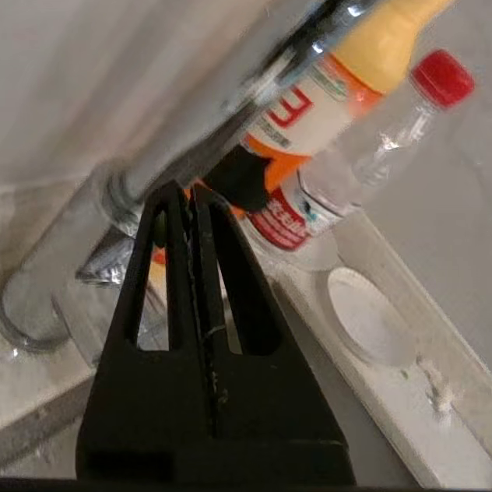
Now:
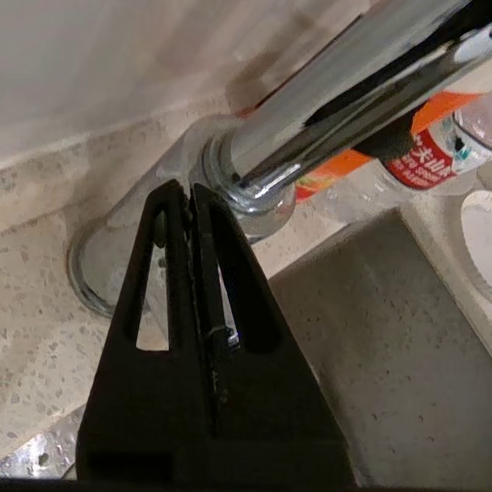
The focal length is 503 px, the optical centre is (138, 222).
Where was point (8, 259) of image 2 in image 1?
out of view
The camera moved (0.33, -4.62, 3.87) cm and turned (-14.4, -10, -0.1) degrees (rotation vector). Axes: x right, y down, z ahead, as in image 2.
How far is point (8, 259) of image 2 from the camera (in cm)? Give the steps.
Match in image 1: out of view, so can't triangulate
Depth by eye ≈ 22.7 cm
